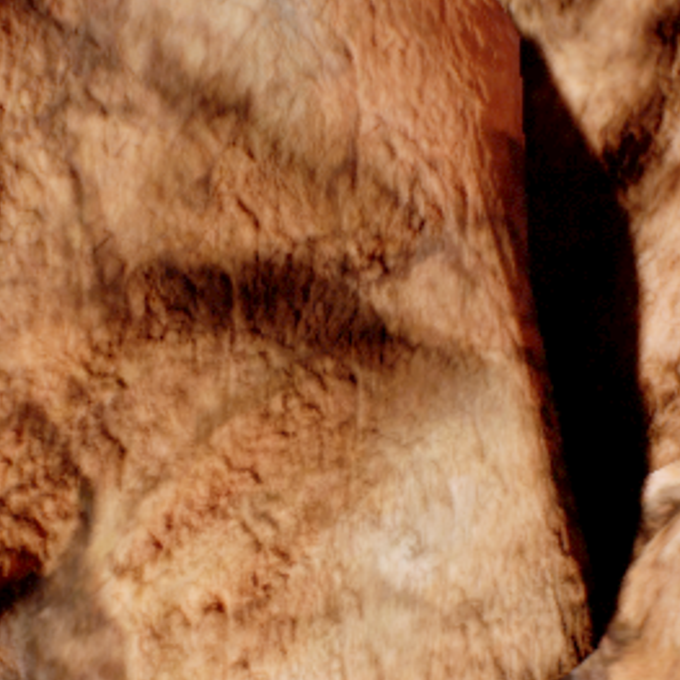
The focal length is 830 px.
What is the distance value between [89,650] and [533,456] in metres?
2.56

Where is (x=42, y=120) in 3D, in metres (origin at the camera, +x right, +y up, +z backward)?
(-1.45, 1.03, -4.18)

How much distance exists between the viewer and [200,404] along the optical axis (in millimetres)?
4213

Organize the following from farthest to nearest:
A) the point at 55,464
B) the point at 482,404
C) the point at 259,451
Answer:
the point at 482,404, the point at 259,451, the point at 55,464

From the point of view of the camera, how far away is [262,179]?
169 inches

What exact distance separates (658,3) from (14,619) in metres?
5.21

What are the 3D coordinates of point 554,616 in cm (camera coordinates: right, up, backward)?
(114, -149, -428)

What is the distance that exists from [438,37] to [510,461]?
2.20m

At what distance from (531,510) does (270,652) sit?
1601 millimetres

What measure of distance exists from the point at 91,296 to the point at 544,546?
2.70 meters

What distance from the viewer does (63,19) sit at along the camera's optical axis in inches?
164

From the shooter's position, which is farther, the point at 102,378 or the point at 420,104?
the point at 420,104

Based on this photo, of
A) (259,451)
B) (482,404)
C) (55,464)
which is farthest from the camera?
(482,404)

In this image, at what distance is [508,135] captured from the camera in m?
4.73

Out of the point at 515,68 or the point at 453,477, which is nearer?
the point at 453,477

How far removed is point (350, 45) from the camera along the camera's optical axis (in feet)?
13.9

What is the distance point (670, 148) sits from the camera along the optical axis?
216 inches

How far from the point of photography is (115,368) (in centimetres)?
414

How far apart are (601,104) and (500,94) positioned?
118 centimetres

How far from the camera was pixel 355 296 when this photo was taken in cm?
446

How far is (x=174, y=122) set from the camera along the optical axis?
164 inches

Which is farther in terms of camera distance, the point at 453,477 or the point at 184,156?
the point at 453,477

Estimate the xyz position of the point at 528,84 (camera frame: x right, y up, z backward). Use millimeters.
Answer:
(1186, 1568, -5604)
